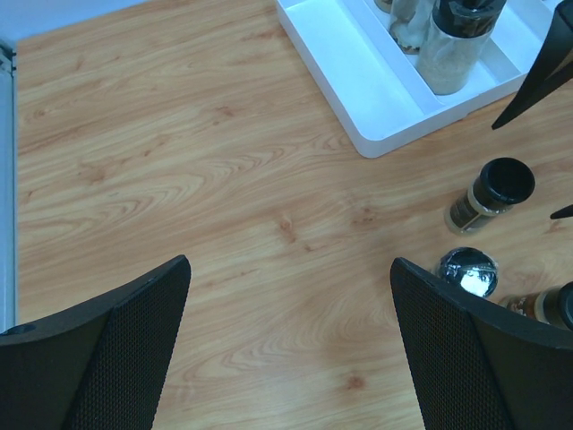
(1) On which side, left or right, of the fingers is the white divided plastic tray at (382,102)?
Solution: The answer is right.
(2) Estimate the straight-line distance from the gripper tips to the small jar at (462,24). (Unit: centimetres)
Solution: 31.6 centimetres from the fingertips.
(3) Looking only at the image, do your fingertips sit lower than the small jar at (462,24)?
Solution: Yes.
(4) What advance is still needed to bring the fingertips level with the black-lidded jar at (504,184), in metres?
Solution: Approximately 0.119 metres.
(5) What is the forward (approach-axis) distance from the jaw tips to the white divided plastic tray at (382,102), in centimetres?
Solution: Estimated 30.5 centimetres.
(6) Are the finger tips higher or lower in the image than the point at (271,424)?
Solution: The finger tips are higher in the image.
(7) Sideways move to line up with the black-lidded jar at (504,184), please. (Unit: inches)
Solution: Looks like 6.7 inches right.
